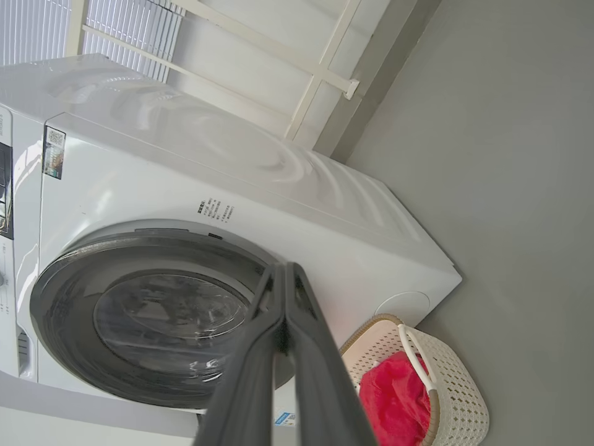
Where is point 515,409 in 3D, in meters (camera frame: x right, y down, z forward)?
(0.336, 0.286, 0.454)

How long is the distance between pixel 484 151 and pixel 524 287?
0.34 metres

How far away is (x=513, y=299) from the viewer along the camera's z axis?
532 millimetres

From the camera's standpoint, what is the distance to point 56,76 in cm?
51.5

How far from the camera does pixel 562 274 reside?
0.48 m

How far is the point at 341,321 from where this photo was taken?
0.55 meters

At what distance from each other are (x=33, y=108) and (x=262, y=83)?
1081 mm

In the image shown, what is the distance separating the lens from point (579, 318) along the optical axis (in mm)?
432

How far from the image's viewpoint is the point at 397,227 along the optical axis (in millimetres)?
649

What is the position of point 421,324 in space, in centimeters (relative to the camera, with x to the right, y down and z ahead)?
(27.8, 22.9, 68.4)

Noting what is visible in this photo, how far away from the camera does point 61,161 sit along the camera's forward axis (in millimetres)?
390

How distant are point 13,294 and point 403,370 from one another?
0.68m

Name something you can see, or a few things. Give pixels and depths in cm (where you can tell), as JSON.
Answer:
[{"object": "white washing machine", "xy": [225, 161]}, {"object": "cream basket", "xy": [457, 396], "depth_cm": 43.8}]

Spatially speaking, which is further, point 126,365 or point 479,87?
point 479,87

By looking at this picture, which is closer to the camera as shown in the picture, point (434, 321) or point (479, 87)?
point (434, 321)

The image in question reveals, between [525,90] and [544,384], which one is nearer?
[544,384]

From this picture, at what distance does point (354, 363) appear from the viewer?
59.2 cm

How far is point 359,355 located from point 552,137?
542 millimetres
